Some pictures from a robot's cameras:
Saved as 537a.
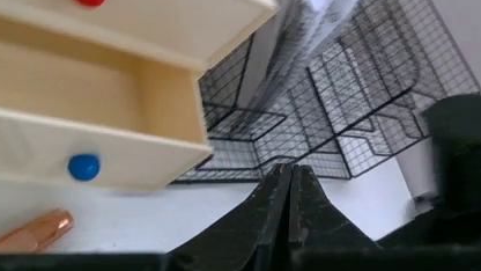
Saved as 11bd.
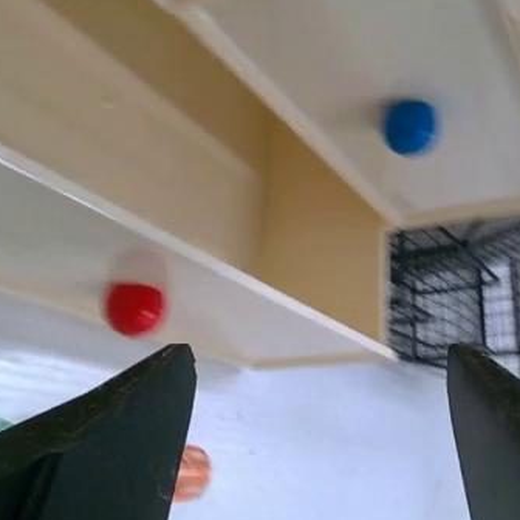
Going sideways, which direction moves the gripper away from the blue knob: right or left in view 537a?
Right
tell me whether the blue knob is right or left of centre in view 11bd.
Right
